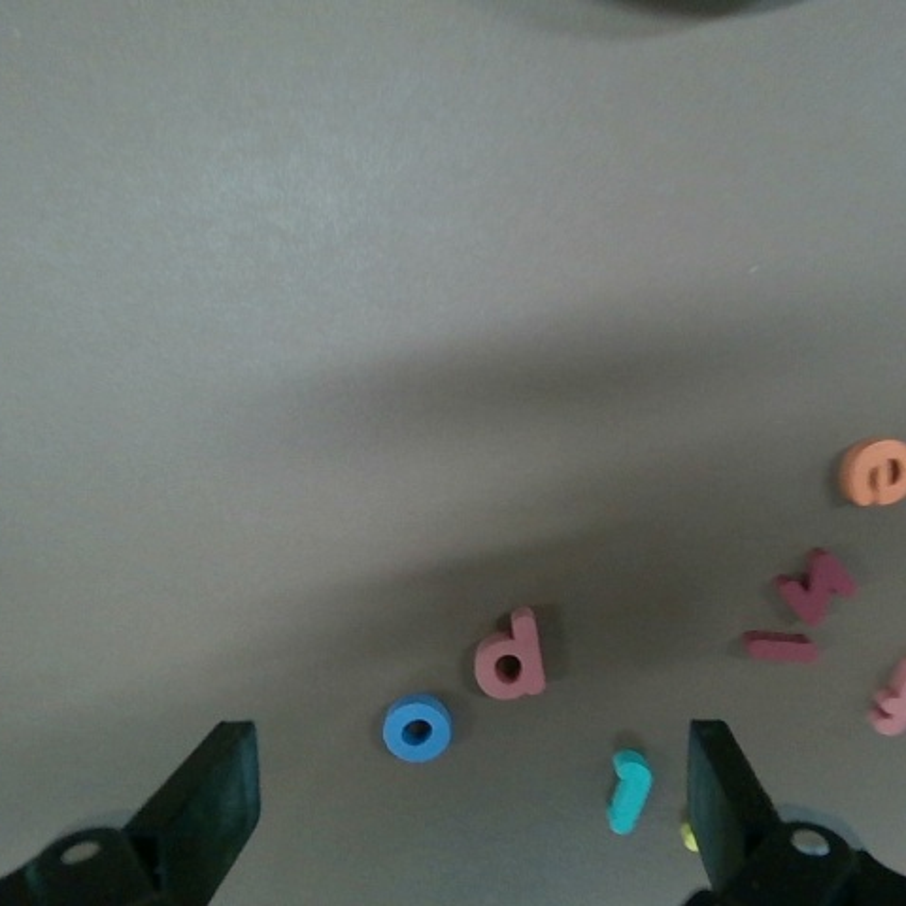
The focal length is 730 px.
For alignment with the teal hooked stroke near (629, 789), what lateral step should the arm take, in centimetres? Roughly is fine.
5 centimetres to the right
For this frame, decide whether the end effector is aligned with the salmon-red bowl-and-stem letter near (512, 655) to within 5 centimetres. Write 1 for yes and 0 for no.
1
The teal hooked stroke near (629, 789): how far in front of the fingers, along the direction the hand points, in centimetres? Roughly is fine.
around 12 centimetres
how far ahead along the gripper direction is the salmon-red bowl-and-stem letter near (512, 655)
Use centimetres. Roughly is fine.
around 11 centimetres
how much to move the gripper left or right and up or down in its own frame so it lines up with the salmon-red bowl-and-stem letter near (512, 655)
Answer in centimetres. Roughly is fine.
1 centimetre to the right / 2 centimetres down
